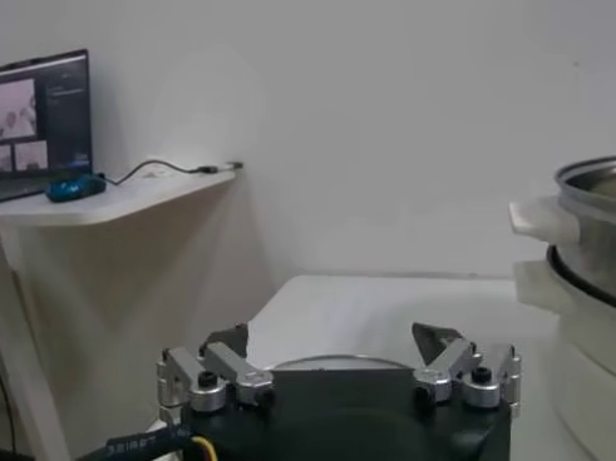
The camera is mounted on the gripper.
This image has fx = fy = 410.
Of the spot at pixel (382, 228) and the spot at pixel (542, 208), nearest the camera position is the spot at pixel (542, 208).
Along the camera's viewing axis, the spot at pixel (206, 239) is 859 millimetres out.
The spot at pixel (611, 132) lies at roughly 573 millimetres from the camera.
Between the spot at pixel (80, 426) and the spot at pixel (217, 247), the object deeper in the scene is the spot at pixel (80, 426).
The distance between the lens and the spot at pixel (467, 197) is 663 millimetres.
